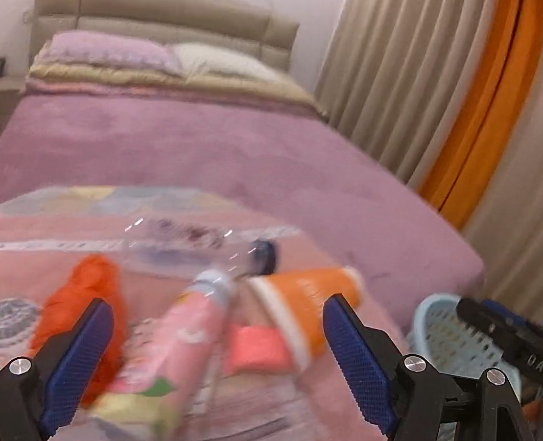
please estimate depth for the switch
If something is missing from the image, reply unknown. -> unknown
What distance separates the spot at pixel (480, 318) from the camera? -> About 18.2 cm from the camera.
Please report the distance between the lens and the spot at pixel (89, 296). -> It's about 18.1 cm away.
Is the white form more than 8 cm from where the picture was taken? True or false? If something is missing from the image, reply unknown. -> unknown
